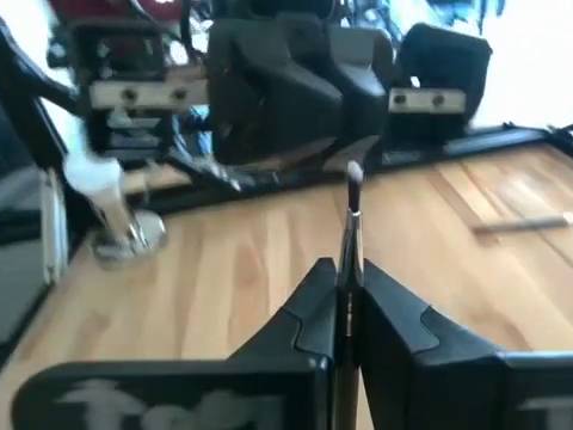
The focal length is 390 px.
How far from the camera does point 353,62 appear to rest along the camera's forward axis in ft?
0.508

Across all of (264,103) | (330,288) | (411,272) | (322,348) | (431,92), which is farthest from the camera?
(411,272)

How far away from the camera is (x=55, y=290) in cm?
50.4

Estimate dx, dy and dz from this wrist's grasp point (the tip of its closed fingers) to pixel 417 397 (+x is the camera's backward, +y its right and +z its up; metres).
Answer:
(0.050, 0.002, -0.010)

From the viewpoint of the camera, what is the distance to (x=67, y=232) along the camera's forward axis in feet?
1.841

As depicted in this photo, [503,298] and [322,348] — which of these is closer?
[322,348]

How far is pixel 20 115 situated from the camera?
510mm

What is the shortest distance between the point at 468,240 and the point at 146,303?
1.229 ft

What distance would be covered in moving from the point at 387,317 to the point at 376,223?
0.434m

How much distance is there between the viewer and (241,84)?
0.151 meters

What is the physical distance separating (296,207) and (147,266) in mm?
214

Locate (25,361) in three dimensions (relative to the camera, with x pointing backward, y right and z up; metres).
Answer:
(-0.414, -0.265, -0.150)

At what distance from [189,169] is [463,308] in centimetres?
40.5

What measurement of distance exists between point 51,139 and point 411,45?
50.4 centimetres

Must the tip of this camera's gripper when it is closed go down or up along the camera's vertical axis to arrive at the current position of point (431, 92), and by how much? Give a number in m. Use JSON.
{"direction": "up", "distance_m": 0.078}

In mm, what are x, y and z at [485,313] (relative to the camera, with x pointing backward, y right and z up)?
(-349, 185, -92)

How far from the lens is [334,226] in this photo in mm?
506

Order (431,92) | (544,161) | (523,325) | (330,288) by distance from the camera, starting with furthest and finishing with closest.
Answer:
(544,161) > (523,325) > (431,92) > (330,288)

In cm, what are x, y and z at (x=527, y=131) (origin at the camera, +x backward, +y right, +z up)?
(-58.3, 37.9, 13.1)

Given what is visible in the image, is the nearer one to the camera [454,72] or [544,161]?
[454,72]

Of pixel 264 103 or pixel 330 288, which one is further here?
pixel 264 103

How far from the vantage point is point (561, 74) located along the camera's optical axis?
299.5 centimetres

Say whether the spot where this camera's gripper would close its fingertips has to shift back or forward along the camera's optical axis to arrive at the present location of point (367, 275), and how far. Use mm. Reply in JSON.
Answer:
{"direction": "back", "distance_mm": 18}

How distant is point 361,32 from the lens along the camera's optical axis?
15.8cm

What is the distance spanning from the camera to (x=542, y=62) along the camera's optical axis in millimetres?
3275

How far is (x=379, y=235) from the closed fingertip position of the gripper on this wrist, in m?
0.376

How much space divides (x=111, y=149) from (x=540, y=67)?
3993mm
